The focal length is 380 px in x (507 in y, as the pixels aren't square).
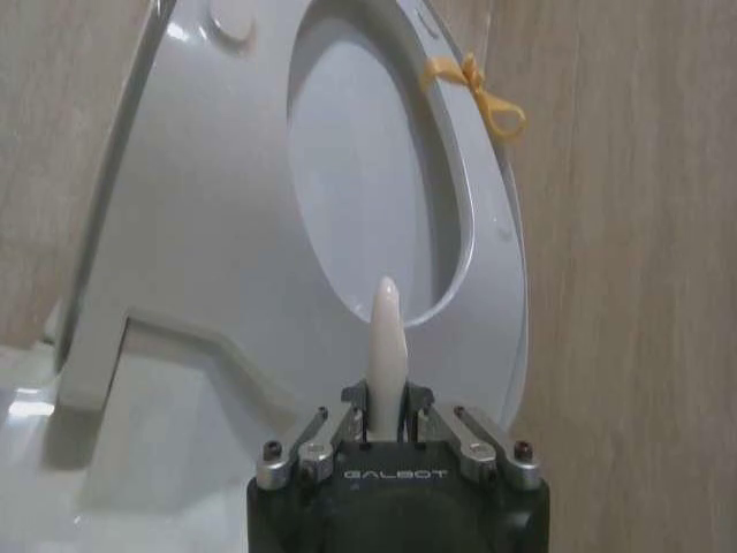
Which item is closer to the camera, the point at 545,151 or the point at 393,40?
the point at 393,40

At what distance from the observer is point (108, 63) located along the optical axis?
478mm

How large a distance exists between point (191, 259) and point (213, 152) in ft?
0.164

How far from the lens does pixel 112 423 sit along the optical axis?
0.678ft

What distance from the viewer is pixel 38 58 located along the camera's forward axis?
0.438 m

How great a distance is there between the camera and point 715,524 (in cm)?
43.1

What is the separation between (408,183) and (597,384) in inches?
15.54

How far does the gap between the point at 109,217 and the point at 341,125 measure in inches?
8.51

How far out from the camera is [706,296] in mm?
484

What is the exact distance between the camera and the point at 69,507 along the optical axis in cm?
19.1

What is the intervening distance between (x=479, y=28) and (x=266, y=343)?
0.913 m

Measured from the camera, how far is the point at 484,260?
13.81 inches

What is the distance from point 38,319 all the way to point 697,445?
0.784m

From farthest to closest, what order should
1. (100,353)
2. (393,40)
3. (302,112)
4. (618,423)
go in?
(618,423) → (393,40) → (302,112) → (100,353)

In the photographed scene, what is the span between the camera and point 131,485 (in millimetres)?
208

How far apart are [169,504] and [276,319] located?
10.1 cm

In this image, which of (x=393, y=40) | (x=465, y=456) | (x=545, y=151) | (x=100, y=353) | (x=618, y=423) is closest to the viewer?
(x=465, y=456)

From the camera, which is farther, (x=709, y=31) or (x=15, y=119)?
(x=709, y=31)

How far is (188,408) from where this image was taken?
0.227 m

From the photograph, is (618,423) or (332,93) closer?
(332,93)

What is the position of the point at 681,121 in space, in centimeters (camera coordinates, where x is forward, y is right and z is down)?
(55.7, 46.1, -18.3)

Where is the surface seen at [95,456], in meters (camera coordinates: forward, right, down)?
(0.199, -0.149, 0.069)

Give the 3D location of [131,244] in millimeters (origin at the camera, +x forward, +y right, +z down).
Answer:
(207, -134, -16)
